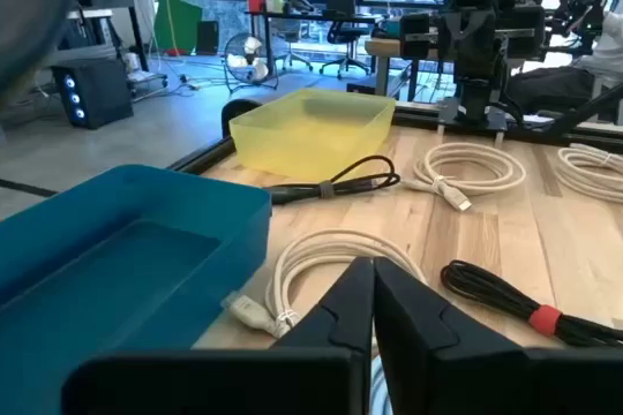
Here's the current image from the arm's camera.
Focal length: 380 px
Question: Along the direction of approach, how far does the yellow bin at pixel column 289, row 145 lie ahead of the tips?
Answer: About 411 millimetres

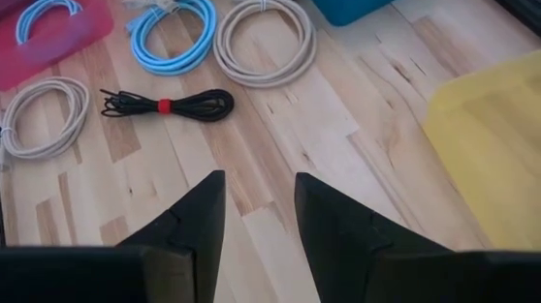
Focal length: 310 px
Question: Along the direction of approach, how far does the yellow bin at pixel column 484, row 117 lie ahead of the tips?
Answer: About 231 millimetres

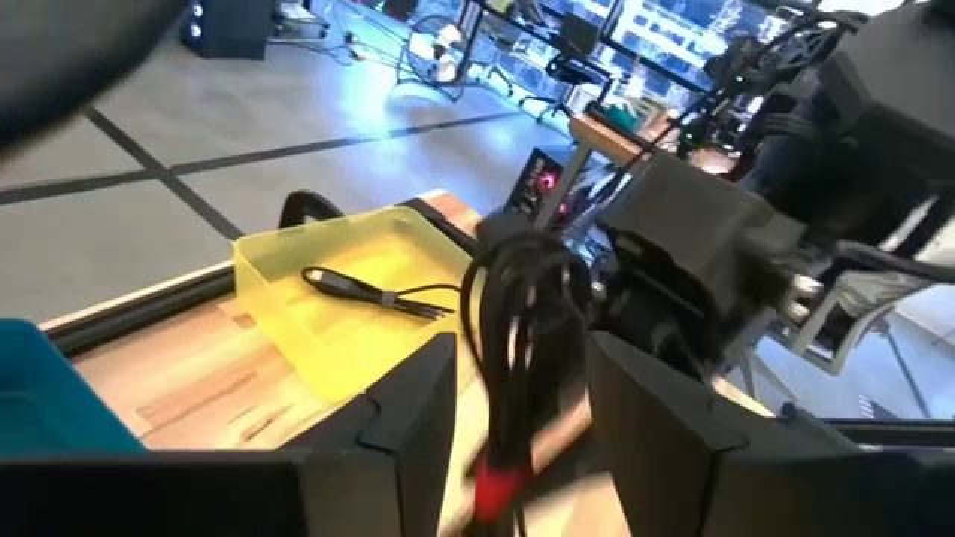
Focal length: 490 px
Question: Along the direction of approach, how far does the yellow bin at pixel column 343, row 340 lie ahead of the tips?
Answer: About 365 millimetres

